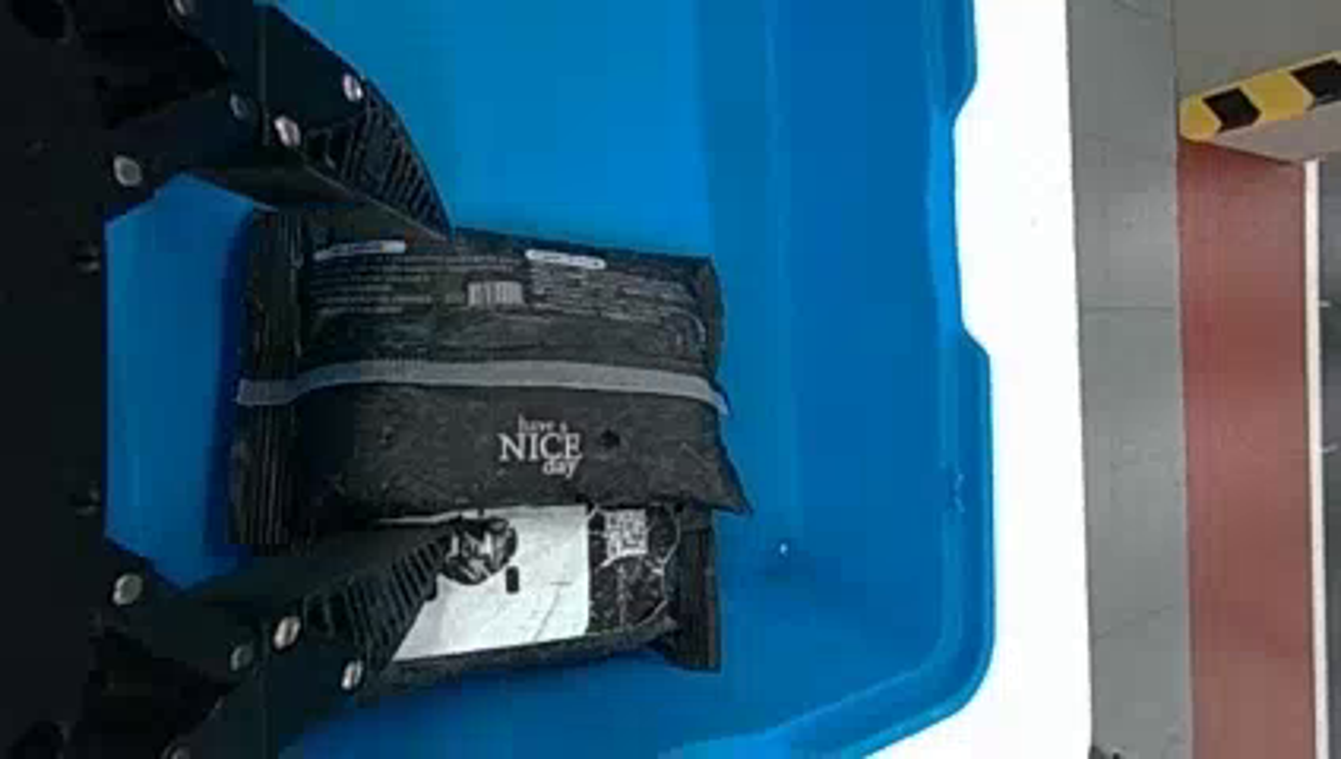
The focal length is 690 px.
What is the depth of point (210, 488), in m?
0.182
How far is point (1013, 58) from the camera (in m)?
0.360
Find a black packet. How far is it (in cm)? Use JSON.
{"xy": [482, 368], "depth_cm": 18.2}
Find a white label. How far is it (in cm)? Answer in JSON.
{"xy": [513, 580], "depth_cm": 19.1}
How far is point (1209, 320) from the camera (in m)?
2.065
